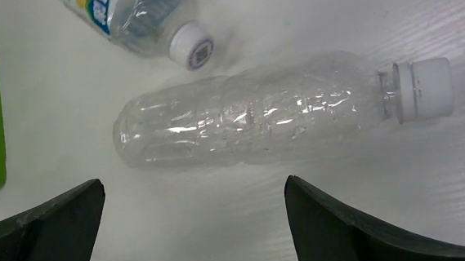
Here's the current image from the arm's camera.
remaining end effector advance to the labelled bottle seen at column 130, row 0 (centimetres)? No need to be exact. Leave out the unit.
13
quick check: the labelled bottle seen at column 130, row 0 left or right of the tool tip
left
